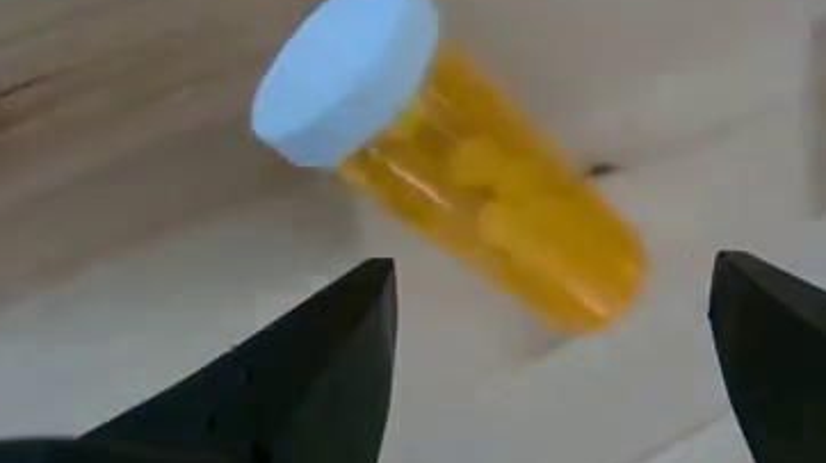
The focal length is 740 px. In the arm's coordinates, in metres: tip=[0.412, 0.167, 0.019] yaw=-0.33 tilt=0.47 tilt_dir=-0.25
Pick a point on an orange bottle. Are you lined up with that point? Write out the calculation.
Orange bottle: pixel (457, 188)
Spot straight below the gripper: (551, 285)
Gap right in the image ≈ -0.014 m
Gap up in the image ≈ 0.017 m
Image right, in the arm's axes = (cos(yaw), sin(yaw)) = (cos(-0.33), sin(-0.33)) = (0.946, -0.324)
Image up, in the arm's axes = (-sin(yaw), cos(yaw)) = (0.324, 0.946)
Move = gap right × image right + gap up × image up = -0.014 × (0.946, -0.324) + 0.017 × (0.324, 0.946) = (-0.008, 0.021) m
Goal = tip + move = (0.412, 0.167) + (-0.008, 0.021) = (0.404, 0.188) m
Length of the move = √((-0.008)² + 0.021²) = 0.022 m
Lined up (within 0.02 m)? 0.022 ≥ 0.02, so no
